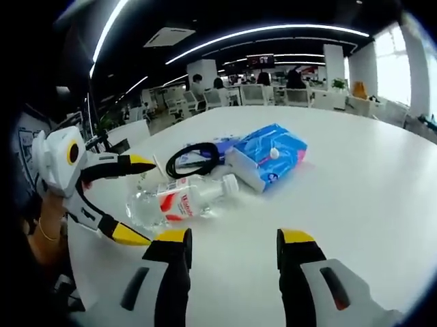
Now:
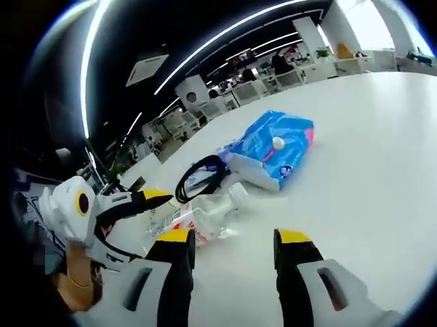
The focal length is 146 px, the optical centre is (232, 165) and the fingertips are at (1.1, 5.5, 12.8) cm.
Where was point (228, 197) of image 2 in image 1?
[221, 184]
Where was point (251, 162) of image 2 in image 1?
[248, 161]
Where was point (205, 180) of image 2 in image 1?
[197, 163]
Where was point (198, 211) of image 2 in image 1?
[194, 188]
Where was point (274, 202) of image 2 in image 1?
[257, 200]
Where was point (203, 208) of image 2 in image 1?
[198, 187]
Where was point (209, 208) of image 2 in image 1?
[203, 188]
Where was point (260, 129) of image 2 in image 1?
[263, 136]
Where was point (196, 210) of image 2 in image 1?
[192, 187]
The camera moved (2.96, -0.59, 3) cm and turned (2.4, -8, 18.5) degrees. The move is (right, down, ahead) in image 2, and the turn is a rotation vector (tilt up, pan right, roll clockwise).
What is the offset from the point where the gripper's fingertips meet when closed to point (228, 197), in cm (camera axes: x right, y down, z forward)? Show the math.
Match in image 1: (221, 184)
Lens distortion: small
Without the rotation = (221, 184) rotated by (-2.4, 8, -18.5) degrees = (249, 189)
Parallax in x = 249 − 228 = 21 px
Pixels from centre = 249 − 232 = 17 px
Depth = (focal length × move right − pixels from centre × move ahead) / parallax = (146 × 2.96 − 17 × 3) / 21 = (432.16 − 51) / 21 = 381.16 / 21 = 18.2 cm
Right of the camera = (x − centre x) × depth / focal length = (228 − 232) × 18.2 / 146 = -0.5 cm
Down from the camera = (y − centre y) × depth / focal length = (197 − 165) × 18.2 / 146 = 4.0 cm
From the fingertips = (right, down, depth) − fingertips = (-0.5, 4.0, 18.2) − (1.1, 5.5, 12.8) = (-1.6, -1.5, 5.4) cm
Is that point where the fingertips would close? no
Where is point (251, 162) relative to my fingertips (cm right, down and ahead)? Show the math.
Match in image 1: (248, 161)
Lens distortion: small
Without the rotation = (248, 161) rotated by (-2.4, 8, -18.5) degrees = (268, 159)
Parallax in x = 268 − 251 = 17 px
Pixels from centre = 268 − 232 = 36 px
Depth = (focal length × move right − pixels from centre × move ahead) / parallax = (146 × 2.96 − 36 × 3) / 17 = (432.16 − 108) / 17 = 324.16 / 17 = 19.1 cm
Right of the camera = (x − centre x) × depth / focal length = (251 − 232) × 19.1 / 146 = 2.5 cm
Down from the camera = (y − centre y) × depth / focal length = (162 − 165) × 19.1 / 146 = -0.4 cm
From the fingertips = (right, down, depth) − fingertips = (2.5, -0.4, 19.1) − (1.1, 5.5, 12.8) = (1.4, -5.9, 6.3) cm
Is that point where the fingertips would close? no
